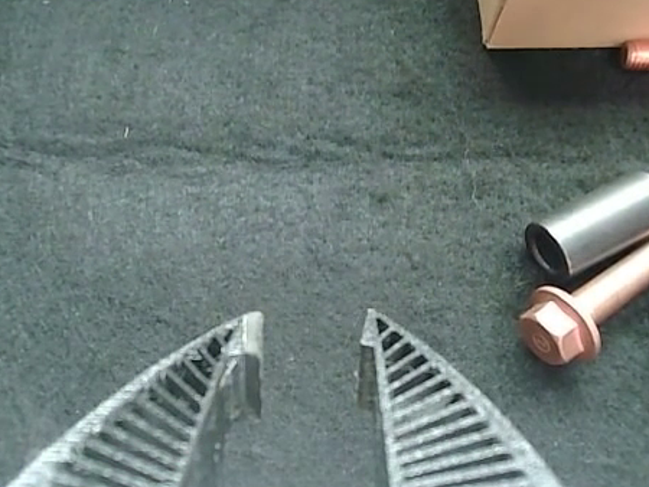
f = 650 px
Out of the bolt near 635,278 and pixel 307,123, the one further from the camera is pixel 307,123.
Out of pixel 289,466 and pixel 431,486, the one further from the camera is pixel 289,466.
Out of pixel 300,456 and pixel 287,185, the one further from the camera is pixel 287,185.
Along the camera's viewing axis, the sleeve near 599,221 is 0.157 m out.
Taking depth into account, the sleeve near 599,221 and the bolt near 635,278 are 0.016 m apart.
The range from the camera to pixel 489,255 is 0.169 m.
